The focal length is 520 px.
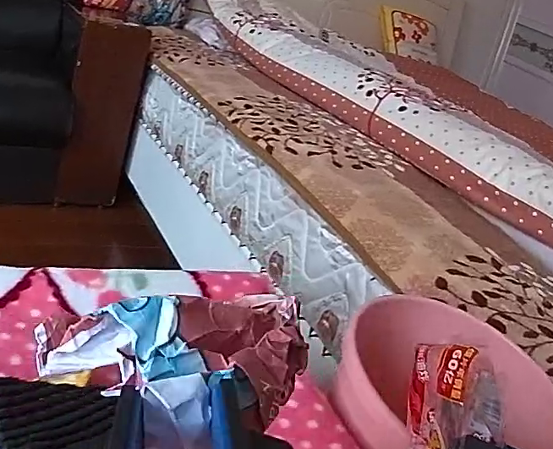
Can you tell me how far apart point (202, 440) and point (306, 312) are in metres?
0.678

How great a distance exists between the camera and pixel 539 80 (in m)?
2.757

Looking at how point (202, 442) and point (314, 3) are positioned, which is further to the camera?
point (314, 3)

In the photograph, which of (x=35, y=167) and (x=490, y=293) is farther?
(x=35, y=167)

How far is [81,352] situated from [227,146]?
35.71 inches

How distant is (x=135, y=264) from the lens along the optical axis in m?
1.297

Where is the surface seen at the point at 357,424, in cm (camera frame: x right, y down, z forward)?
(6.0, 13.6, 33.9)

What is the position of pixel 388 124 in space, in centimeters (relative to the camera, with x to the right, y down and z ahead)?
(22.2, -19.4, 99.0)

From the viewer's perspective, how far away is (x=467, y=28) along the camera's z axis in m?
2.701

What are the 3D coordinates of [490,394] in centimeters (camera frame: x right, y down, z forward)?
(9.2, 6.8, 19.8)

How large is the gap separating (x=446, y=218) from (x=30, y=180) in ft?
3.509

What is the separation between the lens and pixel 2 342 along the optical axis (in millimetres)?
290

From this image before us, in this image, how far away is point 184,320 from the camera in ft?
0.427

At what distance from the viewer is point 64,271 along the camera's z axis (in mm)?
357

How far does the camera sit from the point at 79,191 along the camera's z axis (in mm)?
1398

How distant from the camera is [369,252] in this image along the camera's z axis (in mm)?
674

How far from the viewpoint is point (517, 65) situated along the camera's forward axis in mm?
2887

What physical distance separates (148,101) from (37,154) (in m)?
0.334

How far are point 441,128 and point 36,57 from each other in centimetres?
119.1

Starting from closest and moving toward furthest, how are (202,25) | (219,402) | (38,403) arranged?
(219,402) < (38,403) < (202,25)

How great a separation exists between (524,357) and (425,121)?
22.72 inches

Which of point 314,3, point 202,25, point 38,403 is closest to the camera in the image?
point 38,403
